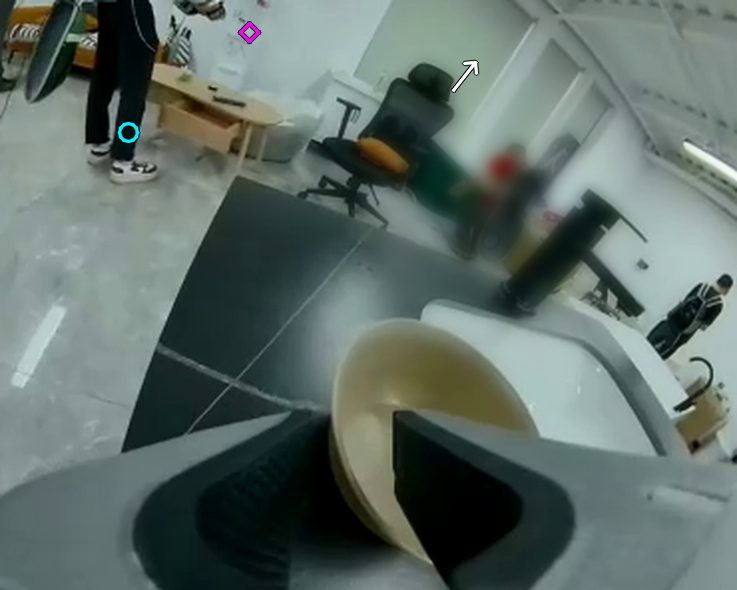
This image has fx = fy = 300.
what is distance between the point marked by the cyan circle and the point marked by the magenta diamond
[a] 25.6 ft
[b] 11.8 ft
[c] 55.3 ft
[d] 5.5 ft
[d]
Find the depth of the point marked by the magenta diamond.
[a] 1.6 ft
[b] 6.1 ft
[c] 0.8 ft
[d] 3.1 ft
[b]
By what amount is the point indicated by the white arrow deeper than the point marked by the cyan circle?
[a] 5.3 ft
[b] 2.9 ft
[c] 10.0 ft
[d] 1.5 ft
[a]
